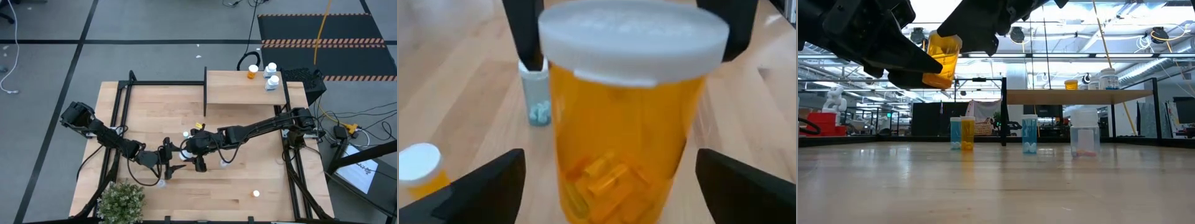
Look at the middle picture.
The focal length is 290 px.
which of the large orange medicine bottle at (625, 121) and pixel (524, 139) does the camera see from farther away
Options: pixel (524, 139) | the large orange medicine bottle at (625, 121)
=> pixel (524, 139)
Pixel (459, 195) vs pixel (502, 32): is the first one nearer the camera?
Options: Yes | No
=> Yes
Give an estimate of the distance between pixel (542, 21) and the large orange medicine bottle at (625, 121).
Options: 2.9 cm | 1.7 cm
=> 2.9 cm
